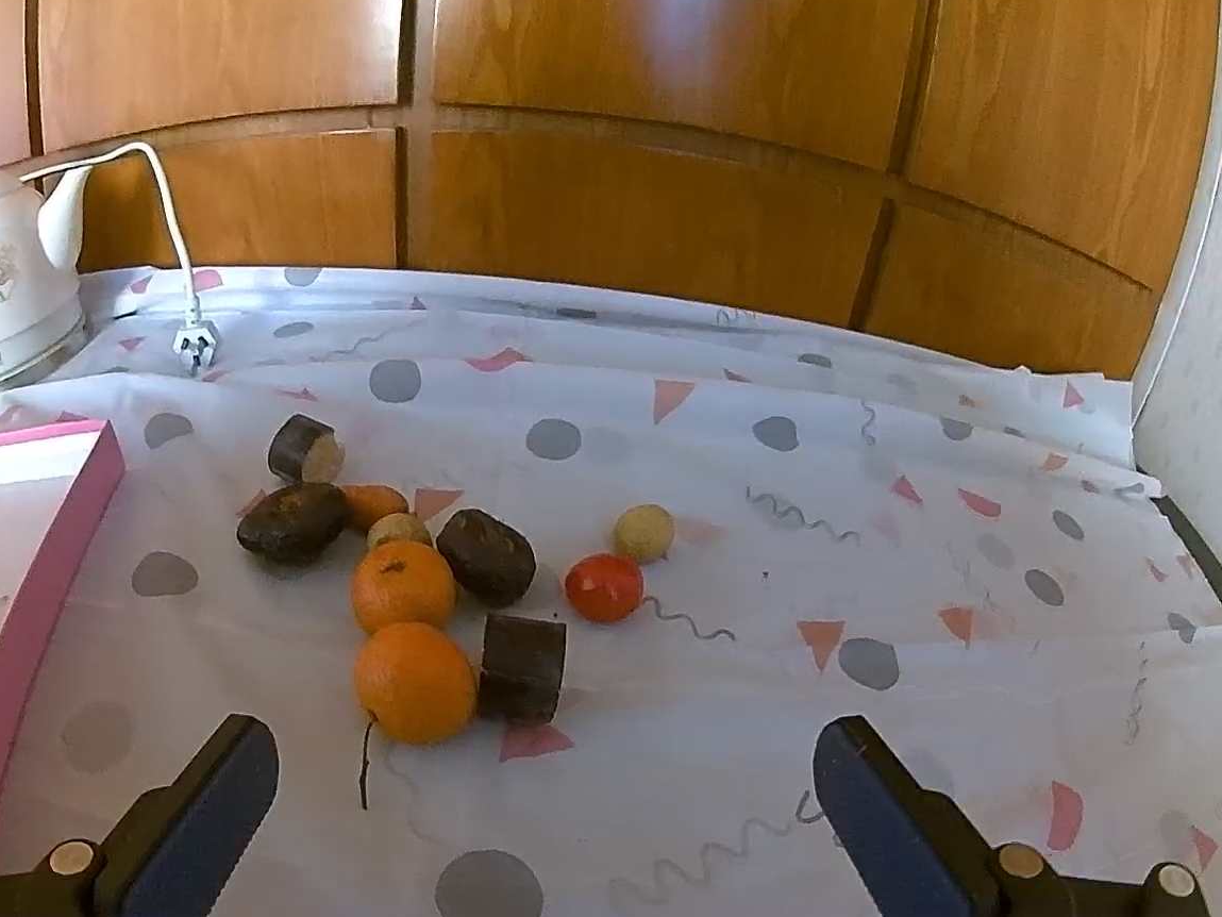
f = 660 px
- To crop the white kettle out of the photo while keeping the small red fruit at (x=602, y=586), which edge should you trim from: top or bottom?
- top
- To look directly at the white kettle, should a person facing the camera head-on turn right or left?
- right
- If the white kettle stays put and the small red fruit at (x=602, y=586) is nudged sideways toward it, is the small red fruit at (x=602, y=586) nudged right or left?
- left
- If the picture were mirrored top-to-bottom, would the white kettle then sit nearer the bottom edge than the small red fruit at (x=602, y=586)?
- yes
